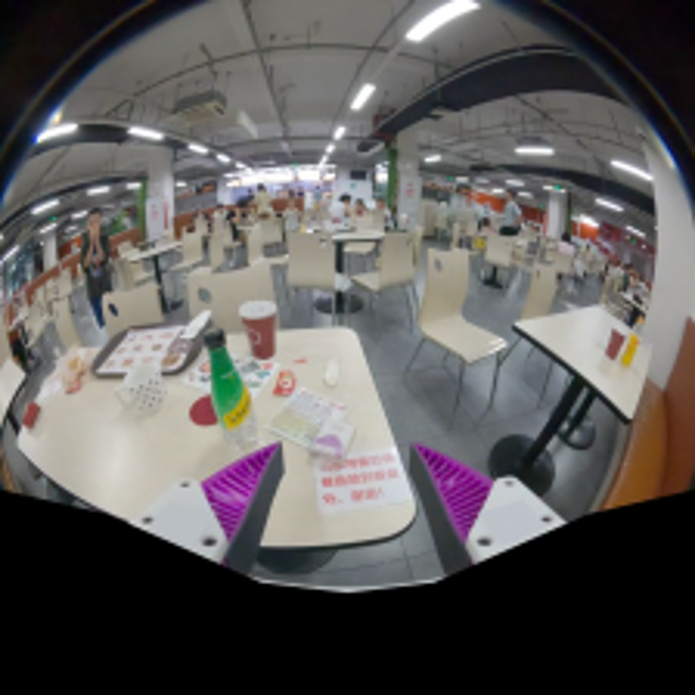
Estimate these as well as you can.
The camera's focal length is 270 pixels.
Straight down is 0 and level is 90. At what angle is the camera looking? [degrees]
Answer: approx. 58 deg
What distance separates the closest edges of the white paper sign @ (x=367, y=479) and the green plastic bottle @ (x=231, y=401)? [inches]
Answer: approx. 4.0 inches
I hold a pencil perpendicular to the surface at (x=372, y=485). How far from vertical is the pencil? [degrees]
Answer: approx. 1 deg
